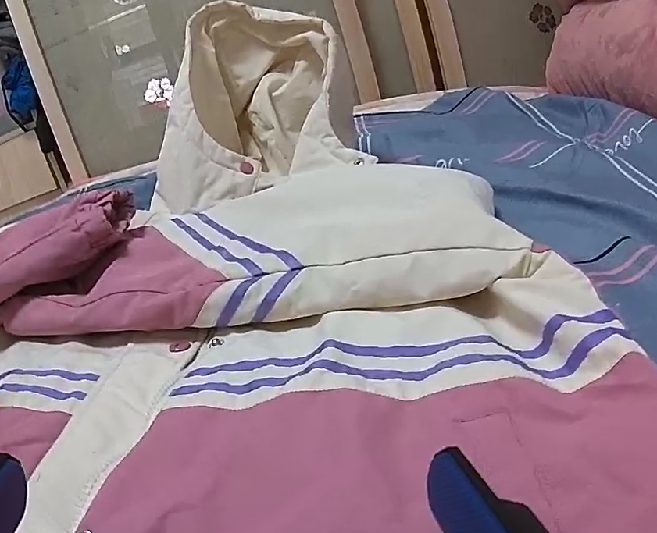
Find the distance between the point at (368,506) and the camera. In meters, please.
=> 0.156 m
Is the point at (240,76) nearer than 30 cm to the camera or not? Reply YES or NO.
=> NO
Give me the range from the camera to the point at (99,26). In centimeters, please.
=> 98.5 cm
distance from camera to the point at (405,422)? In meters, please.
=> 0.188 m
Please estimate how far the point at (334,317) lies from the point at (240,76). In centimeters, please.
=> 45.7 cm
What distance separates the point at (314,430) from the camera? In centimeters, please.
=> 19.2 cm
